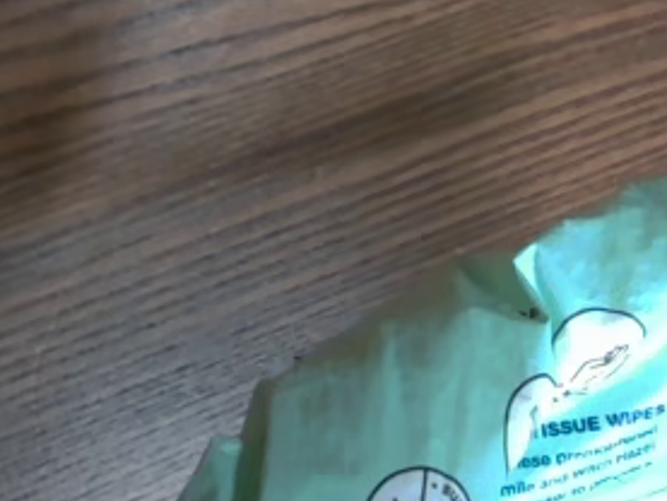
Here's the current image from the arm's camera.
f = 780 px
> Which is closer to the camera if you compare the spot at [632, 213] and the spot at [627, 25]?
Looks like the spot at [632, 213].
> Tell me the distance from the viewpoint to the spot at [586, 458].
Roughly 3.6 inches.
> Nearer to camera: the spot at [1, 49], or the spot at [504, 290]?
Looks like the spot at [504, 290].
